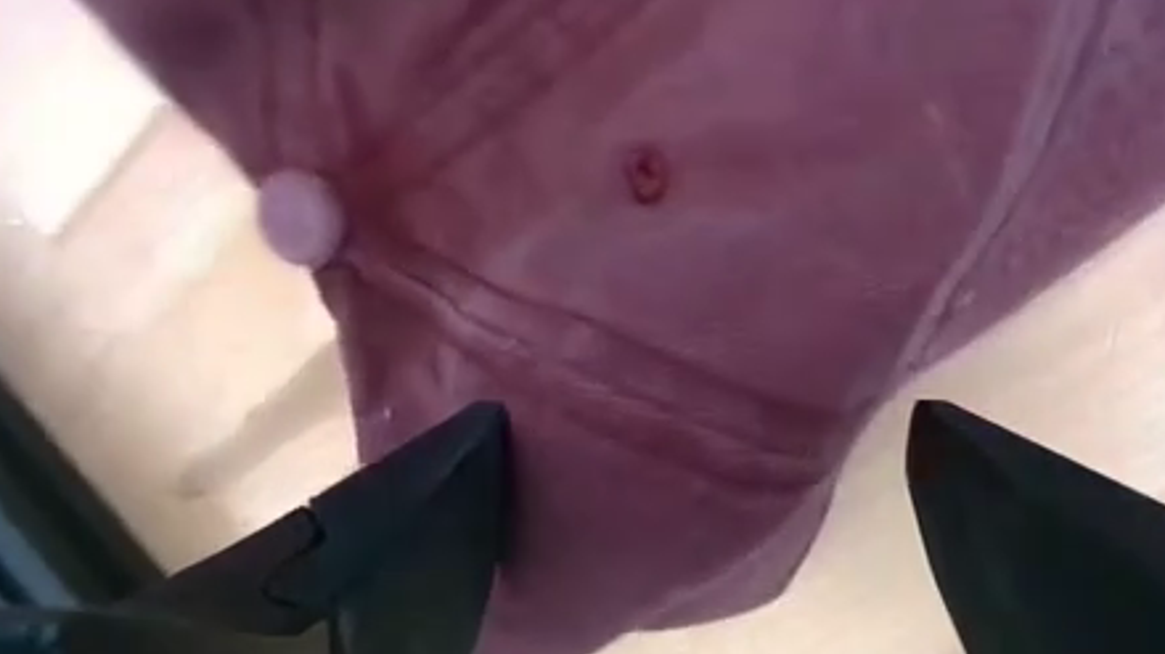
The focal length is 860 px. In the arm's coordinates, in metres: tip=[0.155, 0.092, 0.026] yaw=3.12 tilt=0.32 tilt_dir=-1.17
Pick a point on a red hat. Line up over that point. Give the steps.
Red hat: at (697, 146)
Spot straight below the gripper: (684, 434)
Gap right in the picture ≈ 0.001 m
Gap up in the picture ≈ 0.038 m
Picture right, in the arm's axes = (cos(yaw), sin(yaw)) = (cos(3.12), sin(3.12)) = (-1.000, 0.022)
Picture up, in the arm's axes = (-sin(yaw), cos(yaw)) = (-0.022, -1.000)
Move = gap right × picture right + gap up × picture up = 0.001 × (-1.000, 0.022) + 0.038 × (-0.022, -1.000) = (-0.002, -0.038) m
New position = tip + move = (0.155, 0.092) + (-0.002, -0.038) = (0.153, 0.054) m
Distance to move = √((-0.002)² + (-0.038)²) = 0.038 m
Lined up already (within 0.02 m)? 0.038 ≥ 0.02, so no
